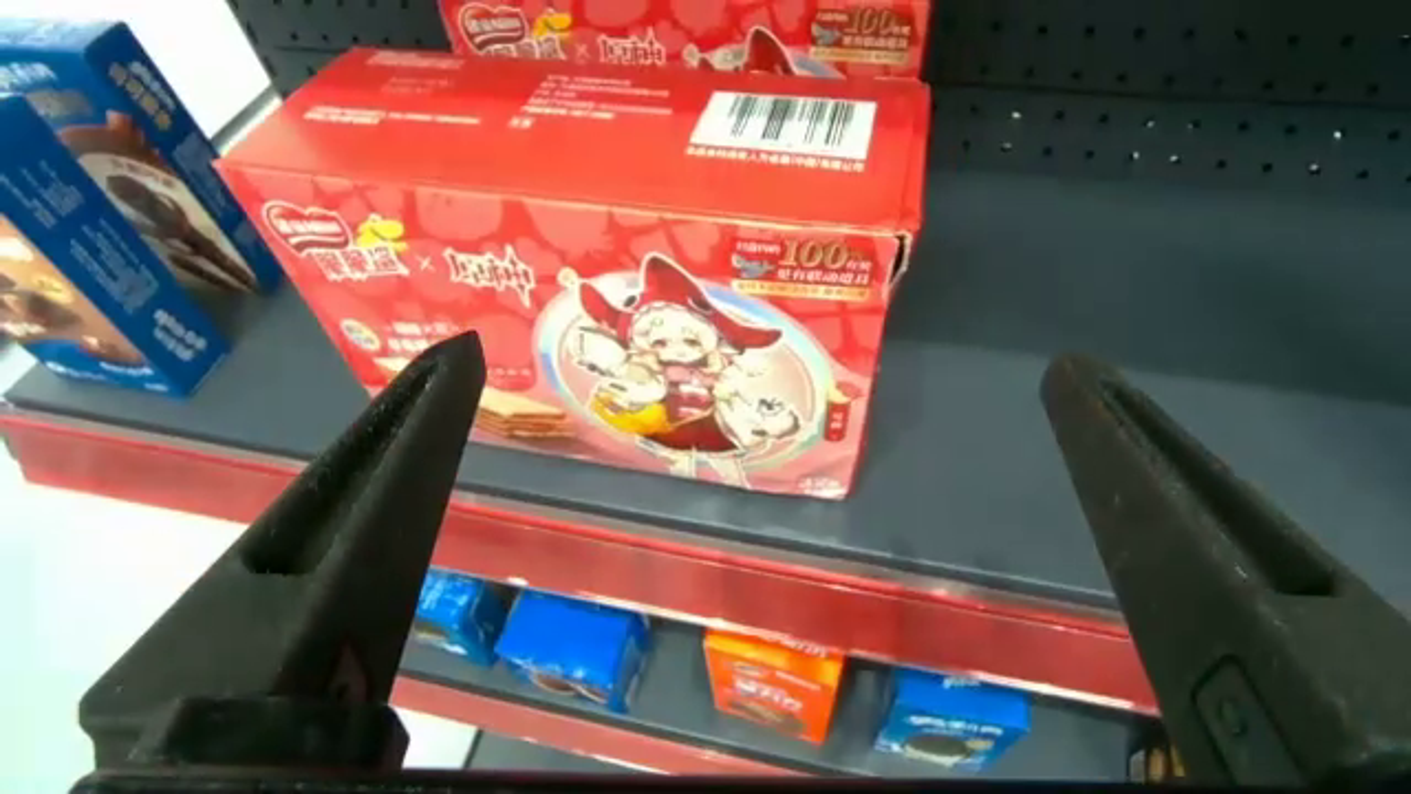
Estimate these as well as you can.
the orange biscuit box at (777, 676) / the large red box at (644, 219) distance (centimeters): 42
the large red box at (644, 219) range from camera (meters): 0.21
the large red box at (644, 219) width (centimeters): 16
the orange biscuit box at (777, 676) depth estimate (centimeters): 54
